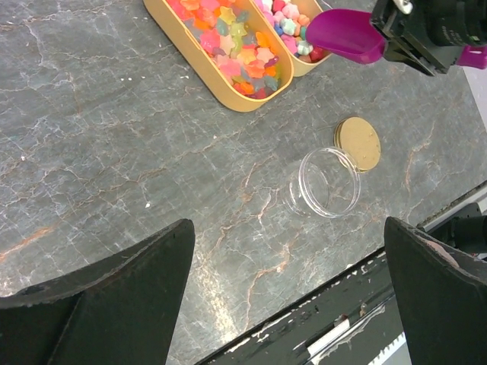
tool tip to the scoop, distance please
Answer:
0.336 metres
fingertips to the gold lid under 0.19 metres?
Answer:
Nope
